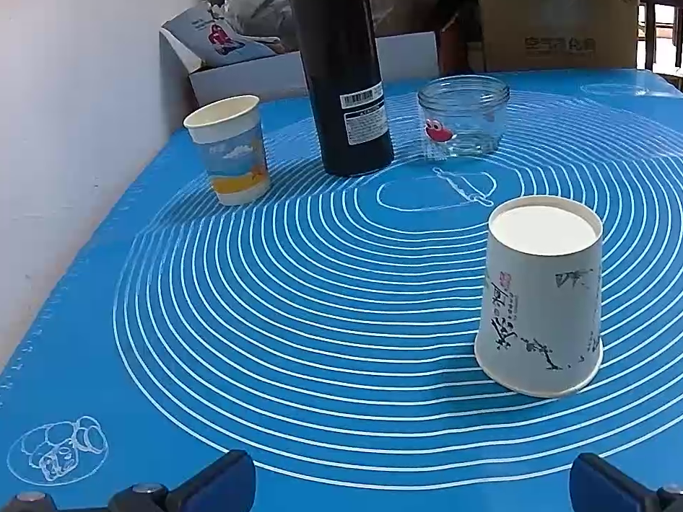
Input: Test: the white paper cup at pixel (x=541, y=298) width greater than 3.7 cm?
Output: yes
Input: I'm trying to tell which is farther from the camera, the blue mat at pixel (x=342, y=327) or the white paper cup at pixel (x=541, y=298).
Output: the blue mat
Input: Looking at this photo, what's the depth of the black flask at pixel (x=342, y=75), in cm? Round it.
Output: about 41 cm
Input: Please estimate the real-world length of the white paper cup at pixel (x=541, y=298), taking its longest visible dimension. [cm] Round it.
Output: about 10 cm
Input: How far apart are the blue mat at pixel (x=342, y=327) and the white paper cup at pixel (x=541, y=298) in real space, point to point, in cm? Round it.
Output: about 13 cm
